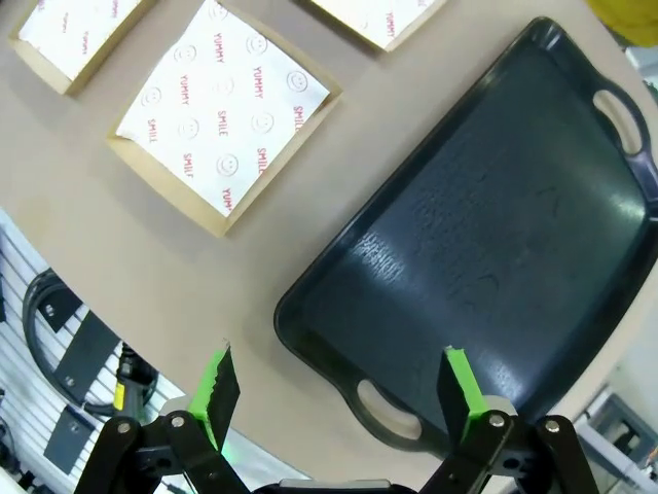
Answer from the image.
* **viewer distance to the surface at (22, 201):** 27 cm
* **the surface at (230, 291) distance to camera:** 30 cm
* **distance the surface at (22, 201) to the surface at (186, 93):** 20 cm
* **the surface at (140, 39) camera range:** 26 cm
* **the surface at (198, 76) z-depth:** 26 cm
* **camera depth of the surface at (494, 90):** 29 cm
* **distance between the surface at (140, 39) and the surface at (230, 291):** 24 cm
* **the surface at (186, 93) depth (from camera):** 27 cm
